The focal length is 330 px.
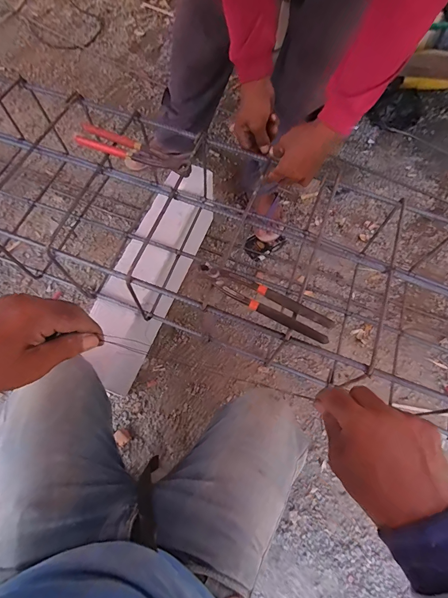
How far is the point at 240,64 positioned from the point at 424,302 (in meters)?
0.752

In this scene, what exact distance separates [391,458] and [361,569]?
643 millimetres

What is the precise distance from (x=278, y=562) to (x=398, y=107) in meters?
1.377

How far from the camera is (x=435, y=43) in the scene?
51.71 inches

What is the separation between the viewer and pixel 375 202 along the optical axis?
3.473 ft

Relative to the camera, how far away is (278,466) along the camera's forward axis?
0.520 meters

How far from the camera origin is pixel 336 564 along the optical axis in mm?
682

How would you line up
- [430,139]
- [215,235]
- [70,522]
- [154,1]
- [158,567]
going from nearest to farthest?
[158,567] < [70,522] < [215,235] < [430,139] < [154,1]

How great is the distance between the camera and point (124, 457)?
0.766 m

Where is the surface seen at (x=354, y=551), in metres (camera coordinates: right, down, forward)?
(0.282, 0.544, 0.687)

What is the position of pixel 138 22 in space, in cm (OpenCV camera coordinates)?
(-35.1, -113.4, 141.7)

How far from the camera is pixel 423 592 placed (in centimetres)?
21.4

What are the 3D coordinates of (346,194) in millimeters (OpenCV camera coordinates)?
(390, -330, 1067)

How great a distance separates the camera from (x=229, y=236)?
39.82 inches

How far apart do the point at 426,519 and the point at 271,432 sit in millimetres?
333

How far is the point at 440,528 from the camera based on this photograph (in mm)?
221

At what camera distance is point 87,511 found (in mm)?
449

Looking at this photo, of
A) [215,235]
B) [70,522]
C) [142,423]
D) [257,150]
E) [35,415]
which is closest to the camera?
[70,522]

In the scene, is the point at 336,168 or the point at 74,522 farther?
the point at 336,168

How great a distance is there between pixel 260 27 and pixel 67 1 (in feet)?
4.787

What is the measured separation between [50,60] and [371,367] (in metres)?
1.594

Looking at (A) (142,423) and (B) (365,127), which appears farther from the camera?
(B) (365,127)

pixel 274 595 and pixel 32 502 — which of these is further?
pixel 274 595
